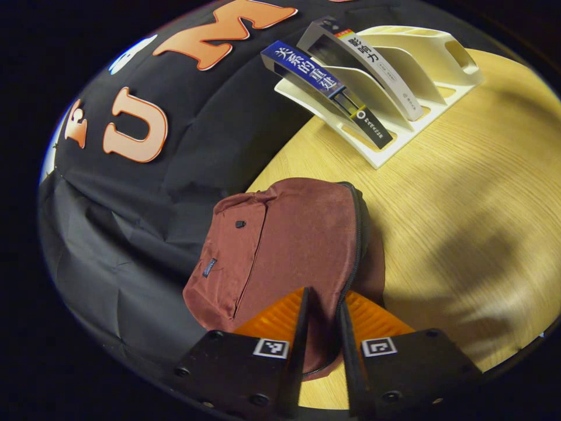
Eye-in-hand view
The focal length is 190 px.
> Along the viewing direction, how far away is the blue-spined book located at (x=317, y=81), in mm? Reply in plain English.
It's roughly 179 mm from the lens.
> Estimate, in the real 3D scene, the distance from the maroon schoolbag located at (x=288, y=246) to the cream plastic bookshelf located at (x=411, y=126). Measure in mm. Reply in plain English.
That's roughly 254 mm.
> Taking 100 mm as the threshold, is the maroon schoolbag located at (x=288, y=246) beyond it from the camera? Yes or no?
yes
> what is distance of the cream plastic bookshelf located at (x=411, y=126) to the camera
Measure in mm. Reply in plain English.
Depth: 195 mm.
